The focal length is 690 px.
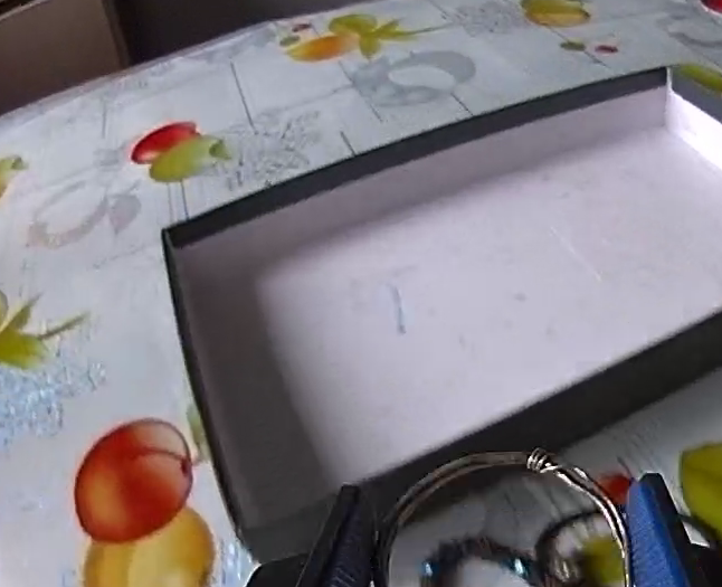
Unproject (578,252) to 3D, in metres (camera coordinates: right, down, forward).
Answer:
(0.101, -0.020, 0.312)

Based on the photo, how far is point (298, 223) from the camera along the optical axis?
34.0 cm

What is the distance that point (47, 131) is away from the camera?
540 millimetres

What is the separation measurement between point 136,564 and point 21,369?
0.145 meters

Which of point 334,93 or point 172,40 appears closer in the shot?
point 334,93

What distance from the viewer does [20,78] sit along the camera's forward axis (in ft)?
3.224

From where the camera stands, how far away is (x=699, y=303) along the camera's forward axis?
0.898ft

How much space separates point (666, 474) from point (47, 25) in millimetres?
1067

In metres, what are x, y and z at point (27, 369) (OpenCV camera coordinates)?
(-0.179, 0.037, 0.333)

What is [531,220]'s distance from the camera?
33.3 centimetres

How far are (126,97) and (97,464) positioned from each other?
0.370 metres

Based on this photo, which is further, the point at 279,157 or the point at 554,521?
the point at 279,157

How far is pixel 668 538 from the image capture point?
0.088 m

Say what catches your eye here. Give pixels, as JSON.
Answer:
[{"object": "thin wire bangle", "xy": [504, 580]}]

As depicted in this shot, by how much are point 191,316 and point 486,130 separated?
0.175 metres

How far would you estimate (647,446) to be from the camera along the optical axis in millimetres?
234

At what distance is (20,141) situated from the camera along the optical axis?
540 millimetres

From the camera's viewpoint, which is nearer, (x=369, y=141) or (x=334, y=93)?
(x=369, y=141)
